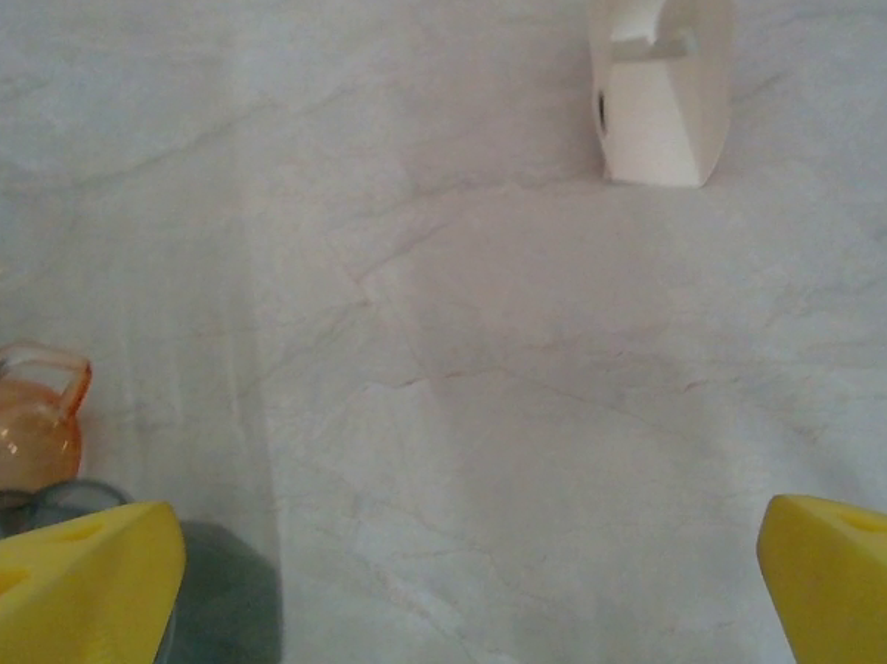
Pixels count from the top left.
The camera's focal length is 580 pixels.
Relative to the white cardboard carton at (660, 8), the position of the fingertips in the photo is lower.
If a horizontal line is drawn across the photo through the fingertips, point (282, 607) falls below it.
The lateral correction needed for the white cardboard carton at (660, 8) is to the right.
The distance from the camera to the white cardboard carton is 14.8 inches.
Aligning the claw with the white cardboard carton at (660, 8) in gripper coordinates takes 5.1 inches right and 3.3 inches up.
